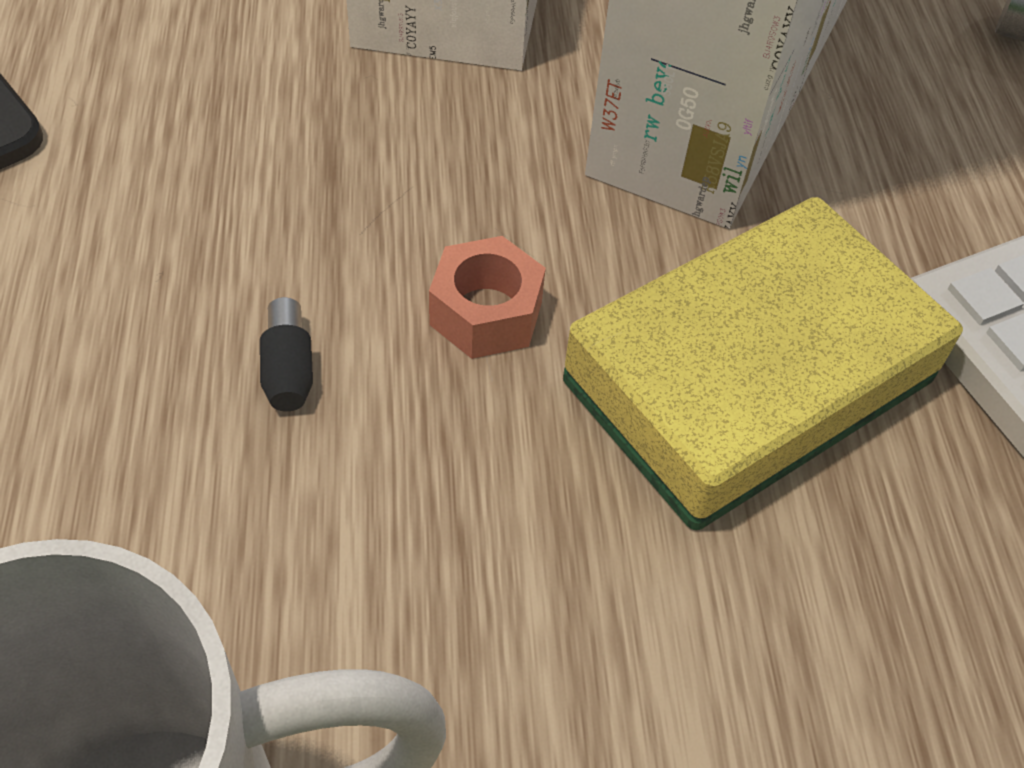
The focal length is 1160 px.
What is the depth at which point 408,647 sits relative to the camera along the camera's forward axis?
301 millimetres

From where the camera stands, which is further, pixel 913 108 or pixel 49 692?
pixel 913 108

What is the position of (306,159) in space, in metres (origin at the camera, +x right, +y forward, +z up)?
(-0.071, 0.402, 0.078)

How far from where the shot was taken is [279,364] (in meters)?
0.332

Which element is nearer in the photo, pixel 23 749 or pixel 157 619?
pixel 157 619

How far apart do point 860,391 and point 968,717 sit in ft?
0.294

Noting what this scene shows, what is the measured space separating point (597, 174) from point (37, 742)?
249 millimetres

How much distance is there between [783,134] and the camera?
1.383ft

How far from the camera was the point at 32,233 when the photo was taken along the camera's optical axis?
376 mm

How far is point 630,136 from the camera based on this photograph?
381 millimetres

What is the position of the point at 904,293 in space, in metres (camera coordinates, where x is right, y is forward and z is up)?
(0.116, 0.343, 0.027)

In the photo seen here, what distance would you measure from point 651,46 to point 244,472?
0.175 m

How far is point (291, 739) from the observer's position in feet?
0.937

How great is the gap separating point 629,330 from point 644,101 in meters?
0.084

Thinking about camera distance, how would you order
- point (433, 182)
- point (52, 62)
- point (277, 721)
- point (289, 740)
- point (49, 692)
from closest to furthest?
point (277, 721) < point (49, 692) < point (289, 740) < point (433, 182) < point (52, 62)

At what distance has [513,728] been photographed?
290mm

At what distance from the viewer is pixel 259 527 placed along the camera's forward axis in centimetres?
31.9

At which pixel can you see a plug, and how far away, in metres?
(285, 356), 0.334 metres
